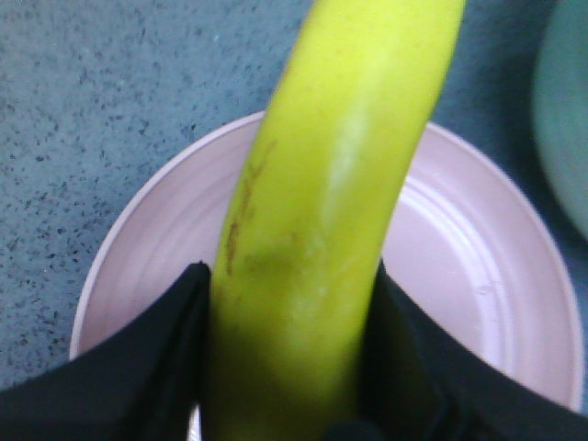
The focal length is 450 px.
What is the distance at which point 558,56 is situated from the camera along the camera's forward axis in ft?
0.551

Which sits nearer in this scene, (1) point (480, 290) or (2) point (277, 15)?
(1) point (480, 290)

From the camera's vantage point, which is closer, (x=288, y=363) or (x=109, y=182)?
(x=288, y=363)

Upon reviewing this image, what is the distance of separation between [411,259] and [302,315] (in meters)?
0.121

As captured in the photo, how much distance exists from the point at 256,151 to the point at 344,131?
21mm

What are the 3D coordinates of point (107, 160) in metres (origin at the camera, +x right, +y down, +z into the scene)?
(-0.085, -0.018, 0.205)

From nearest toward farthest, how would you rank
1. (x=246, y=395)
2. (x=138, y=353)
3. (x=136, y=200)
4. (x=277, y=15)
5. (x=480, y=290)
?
1. (x=138, y=353)
2. (x=246, y=395)
3. (x=136, y=200)
4. (x=480, y=290)
5. (x=277, y=15)

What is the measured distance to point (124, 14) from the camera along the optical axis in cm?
22.3

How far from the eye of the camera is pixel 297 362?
96 mm

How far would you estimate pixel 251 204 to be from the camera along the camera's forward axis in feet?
0.330

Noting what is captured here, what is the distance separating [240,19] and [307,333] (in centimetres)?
18.2

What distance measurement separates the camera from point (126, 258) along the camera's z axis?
17.8 centimetres

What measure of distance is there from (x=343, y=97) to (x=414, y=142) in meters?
0.022

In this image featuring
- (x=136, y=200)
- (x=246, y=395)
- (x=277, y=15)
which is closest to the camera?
(x=246, y=395)

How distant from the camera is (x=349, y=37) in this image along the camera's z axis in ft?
0.334

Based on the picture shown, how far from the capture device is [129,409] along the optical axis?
6.3 cm

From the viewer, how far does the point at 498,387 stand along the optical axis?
0.240 ft

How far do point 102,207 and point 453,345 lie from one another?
164 millimetres

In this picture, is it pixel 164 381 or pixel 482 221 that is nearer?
pixel 164 381

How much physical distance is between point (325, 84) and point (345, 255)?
38 millimetres

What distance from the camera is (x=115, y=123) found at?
210 millimetres

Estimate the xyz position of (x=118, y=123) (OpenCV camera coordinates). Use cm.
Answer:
(-8.2, -3.5, 21.0)

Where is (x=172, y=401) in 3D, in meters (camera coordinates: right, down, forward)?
(-0.023, 0.038, 0.085)
